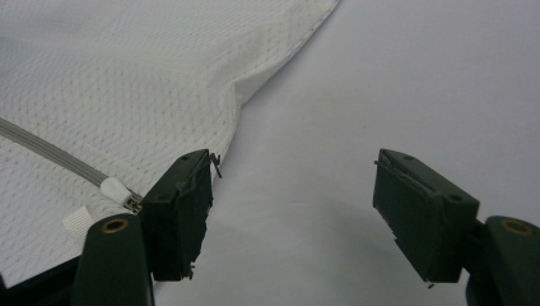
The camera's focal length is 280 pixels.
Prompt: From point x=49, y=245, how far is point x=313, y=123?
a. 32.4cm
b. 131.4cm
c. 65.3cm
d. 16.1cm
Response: d. 16.1cm

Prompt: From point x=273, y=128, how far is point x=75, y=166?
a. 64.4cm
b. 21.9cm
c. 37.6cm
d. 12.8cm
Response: d. 12.8cm

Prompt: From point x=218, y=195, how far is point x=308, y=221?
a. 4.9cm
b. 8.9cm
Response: a. 4.9cm

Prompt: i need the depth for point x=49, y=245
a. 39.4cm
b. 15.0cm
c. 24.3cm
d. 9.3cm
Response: b. 15.0cm

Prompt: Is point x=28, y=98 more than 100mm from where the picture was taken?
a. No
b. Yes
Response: b. Yes

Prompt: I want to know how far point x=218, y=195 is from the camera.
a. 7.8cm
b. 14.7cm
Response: b. 14.7cm

